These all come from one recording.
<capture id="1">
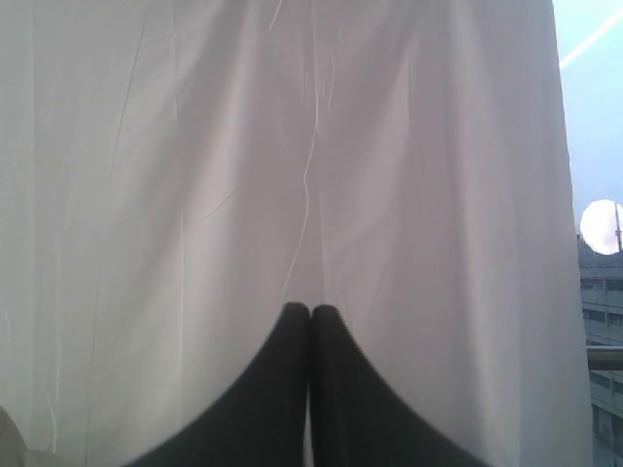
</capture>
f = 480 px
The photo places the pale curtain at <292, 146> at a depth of 81 cm.
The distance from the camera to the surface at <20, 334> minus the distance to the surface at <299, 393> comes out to 74 cm.
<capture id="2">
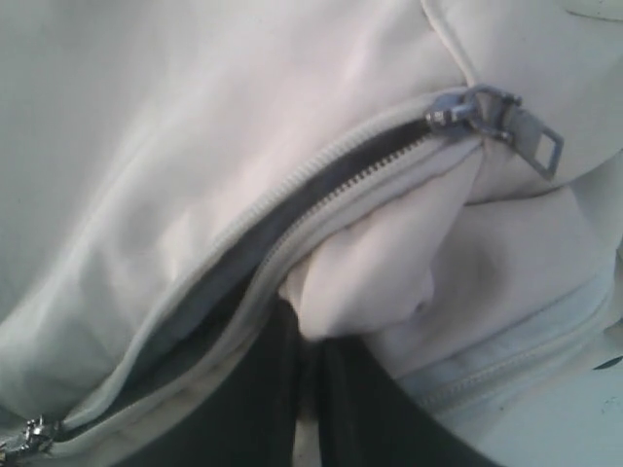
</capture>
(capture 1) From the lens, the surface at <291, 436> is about 7 cm away.
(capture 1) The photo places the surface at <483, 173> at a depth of 79 cm.
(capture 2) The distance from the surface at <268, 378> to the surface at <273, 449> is 2 cm.
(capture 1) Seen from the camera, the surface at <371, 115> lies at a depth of 82 cm.
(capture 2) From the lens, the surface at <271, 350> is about 9 cm away.
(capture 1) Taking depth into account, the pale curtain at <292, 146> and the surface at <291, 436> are 76 cm apart.
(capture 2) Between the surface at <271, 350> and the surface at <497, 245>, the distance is 6 cm.
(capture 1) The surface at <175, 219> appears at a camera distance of 82 cm.
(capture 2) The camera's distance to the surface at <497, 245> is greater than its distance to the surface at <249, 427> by 4 cm.
